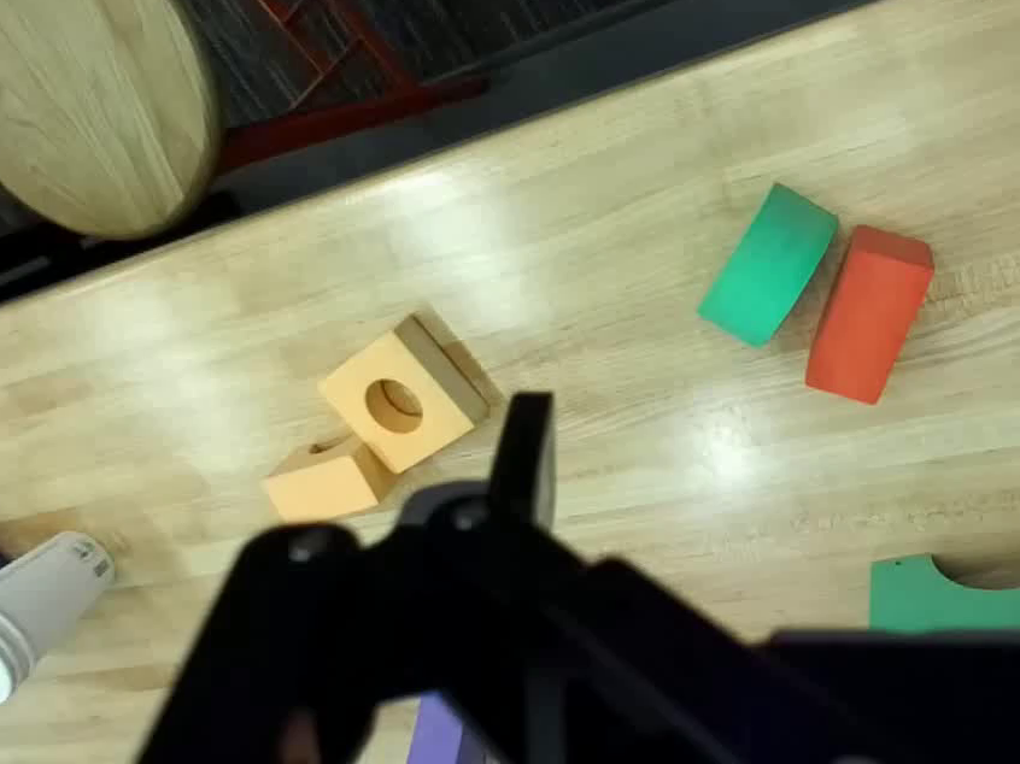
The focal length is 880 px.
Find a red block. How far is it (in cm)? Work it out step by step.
Pixel: (872, 311)
Edge pixels: (840, 396), (899, 235)
Size in pixels = sqrt((899 - 840)^2 + (396 - 235)^2) = 171 px
Physical size: about 8.2 cm
Distance = focal length * physical size / size in pixels = 880 * 8.2 / 171 = 42.2 cm
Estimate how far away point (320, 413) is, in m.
0.579
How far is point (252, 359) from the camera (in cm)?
57.3
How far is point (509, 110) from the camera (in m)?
1.567
